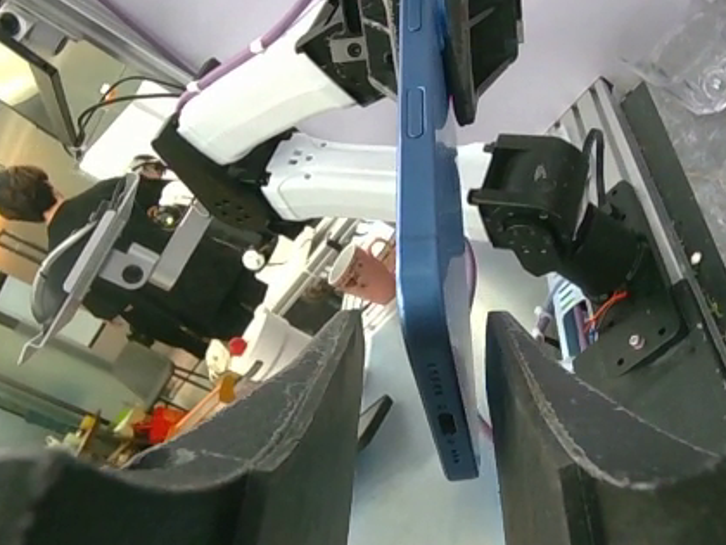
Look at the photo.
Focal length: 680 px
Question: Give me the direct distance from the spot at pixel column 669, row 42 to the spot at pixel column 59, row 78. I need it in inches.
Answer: 24.8 in

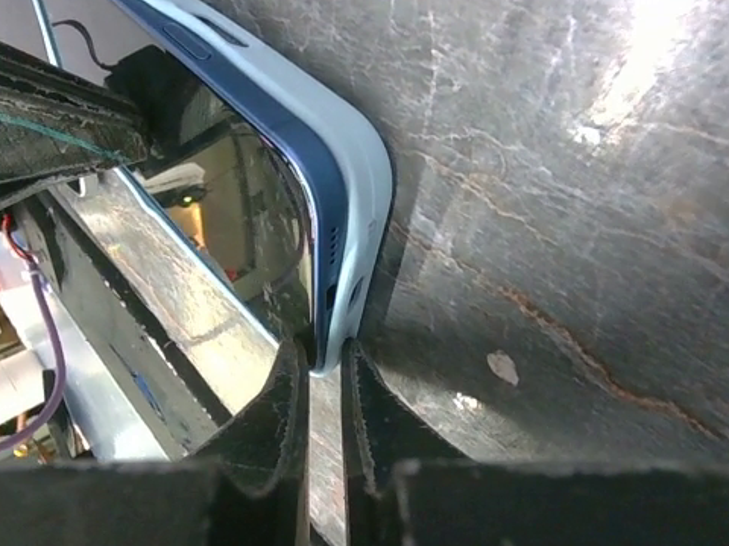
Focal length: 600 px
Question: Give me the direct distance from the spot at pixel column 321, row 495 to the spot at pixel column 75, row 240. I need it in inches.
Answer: 8.9 in

